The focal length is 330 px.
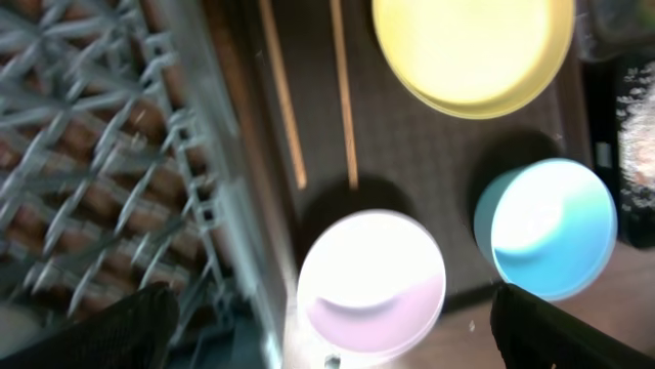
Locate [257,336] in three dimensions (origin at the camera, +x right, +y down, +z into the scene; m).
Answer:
(-0.055, 0.115, 0.252)

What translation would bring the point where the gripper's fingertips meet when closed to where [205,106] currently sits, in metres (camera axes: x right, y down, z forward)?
(-0.077, -0.083, 0.113)

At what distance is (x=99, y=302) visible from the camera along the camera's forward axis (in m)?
0.266

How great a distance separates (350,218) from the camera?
252 mm

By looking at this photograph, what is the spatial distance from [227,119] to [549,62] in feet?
0.938

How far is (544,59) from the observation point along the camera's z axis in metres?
0.300

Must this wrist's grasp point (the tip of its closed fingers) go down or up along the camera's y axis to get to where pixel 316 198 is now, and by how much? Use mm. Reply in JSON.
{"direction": "up", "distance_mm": 22}

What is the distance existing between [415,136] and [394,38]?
87 mm

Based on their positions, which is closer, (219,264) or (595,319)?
(219,264)

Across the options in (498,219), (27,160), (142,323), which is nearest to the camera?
(142,323)

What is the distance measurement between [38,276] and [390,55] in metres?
0.332

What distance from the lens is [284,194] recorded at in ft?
0.936

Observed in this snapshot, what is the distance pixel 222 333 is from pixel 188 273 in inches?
2.27

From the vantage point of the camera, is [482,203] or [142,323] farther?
[482,203]

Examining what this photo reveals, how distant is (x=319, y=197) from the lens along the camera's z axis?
0.292 m

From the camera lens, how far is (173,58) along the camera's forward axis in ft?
0.835

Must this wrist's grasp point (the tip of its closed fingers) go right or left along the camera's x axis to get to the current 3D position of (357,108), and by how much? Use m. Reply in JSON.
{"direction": "right", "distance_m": 0.025}

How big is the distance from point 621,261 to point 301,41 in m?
0.402

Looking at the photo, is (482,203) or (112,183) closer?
(112,183)

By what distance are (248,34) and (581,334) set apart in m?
0.280

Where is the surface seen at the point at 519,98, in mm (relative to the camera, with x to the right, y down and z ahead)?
(172, -78, 299)

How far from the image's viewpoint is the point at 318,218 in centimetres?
29.4

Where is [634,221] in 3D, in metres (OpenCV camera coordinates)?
(0.319, 0.039, 0.345)

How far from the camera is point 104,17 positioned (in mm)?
242

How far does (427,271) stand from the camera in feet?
0.907

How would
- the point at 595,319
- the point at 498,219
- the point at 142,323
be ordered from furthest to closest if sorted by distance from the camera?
the point at 595,319 > the point at 498,219 > the point at 142,323

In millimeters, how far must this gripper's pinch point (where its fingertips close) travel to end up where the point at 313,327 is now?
181
